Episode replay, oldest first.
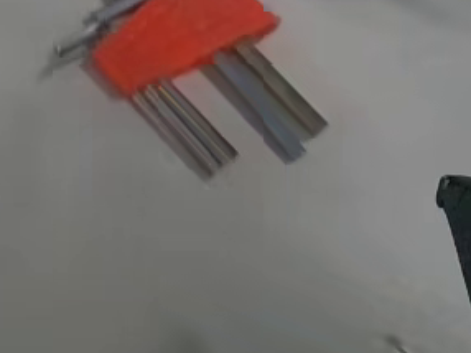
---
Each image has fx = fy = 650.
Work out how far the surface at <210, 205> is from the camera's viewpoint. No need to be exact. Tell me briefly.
Maybe 16 cm.
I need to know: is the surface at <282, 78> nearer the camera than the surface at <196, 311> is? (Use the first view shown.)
Nope
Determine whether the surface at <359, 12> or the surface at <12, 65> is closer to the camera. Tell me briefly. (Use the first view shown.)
Should be the surface at <12, 65>.
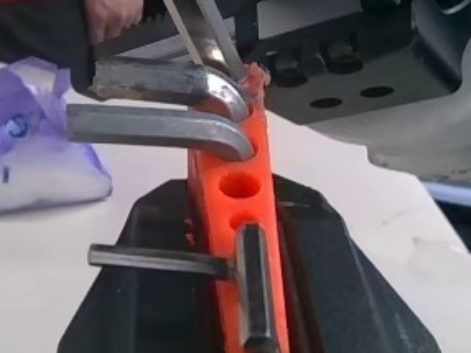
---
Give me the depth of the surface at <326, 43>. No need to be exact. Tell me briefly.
Looks like 11 cm.
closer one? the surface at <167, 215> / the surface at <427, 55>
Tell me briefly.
That's the surface at <167, 215>.
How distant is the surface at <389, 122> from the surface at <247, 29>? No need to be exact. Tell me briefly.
~5 cm
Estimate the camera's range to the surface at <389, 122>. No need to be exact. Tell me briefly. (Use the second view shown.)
About 15 cm.
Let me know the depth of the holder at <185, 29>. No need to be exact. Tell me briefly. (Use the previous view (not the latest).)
The holder at <185, 29> sits about 17 cm away.
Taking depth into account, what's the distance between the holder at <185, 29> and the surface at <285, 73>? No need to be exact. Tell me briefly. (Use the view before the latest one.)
Best guess: 3 cm.
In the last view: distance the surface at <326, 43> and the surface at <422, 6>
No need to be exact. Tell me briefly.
I get 2 cm.
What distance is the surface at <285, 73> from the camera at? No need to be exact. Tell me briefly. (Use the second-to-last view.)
18 cm.
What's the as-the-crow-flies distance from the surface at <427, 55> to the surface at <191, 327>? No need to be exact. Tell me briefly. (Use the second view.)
Approximately 7 cm.
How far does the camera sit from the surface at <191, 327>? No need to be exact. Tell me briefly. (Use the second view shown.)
6 cm or so.
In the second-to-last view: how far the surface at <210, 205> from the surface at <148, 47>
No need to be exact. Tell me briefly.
Approximately 5 cm.
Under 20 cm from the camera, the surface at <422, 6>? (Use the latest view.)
Yep
